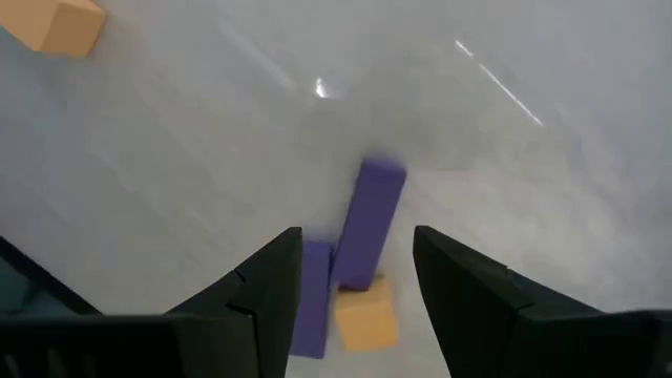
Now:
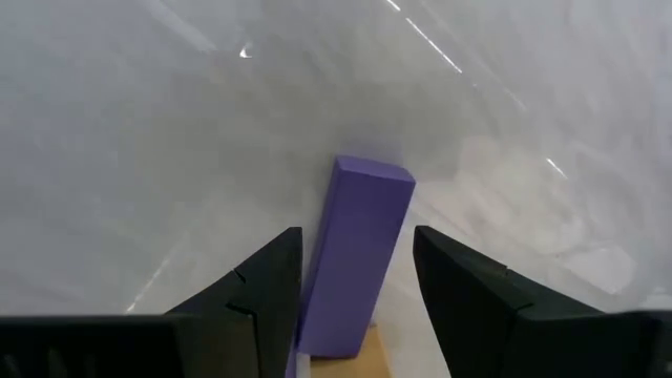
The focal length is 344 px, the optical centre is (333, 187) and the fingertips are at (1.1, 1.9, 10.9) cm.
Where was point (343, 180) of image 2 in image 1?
[362, 172]
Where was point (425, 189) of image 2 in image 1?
[424, 181]
